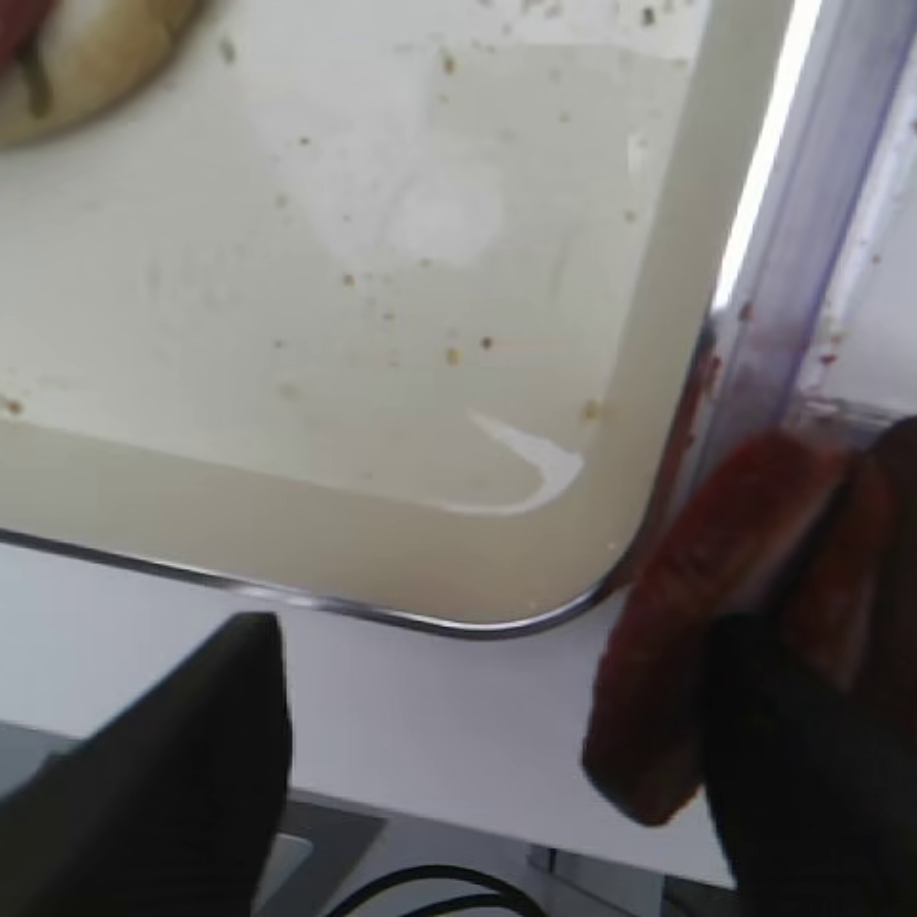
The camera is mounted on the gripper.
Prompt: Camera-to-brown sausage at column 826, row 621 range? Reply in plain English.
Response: The camera's distance to the brown sausage at column 826, row 621 comes out to 0.112 metres.

